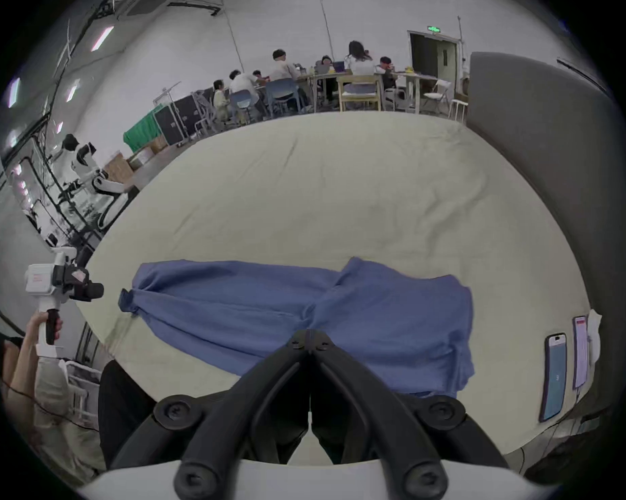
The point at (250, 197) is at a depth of 491 millimeters.
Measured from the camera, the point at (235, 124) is 3353 millimeters away.
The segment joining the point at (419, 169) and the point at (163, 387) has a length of 769 millimeters.
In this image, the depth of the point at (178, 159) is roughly 1054 millimeters.
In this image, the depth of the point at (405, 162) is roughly 493 millimeters.
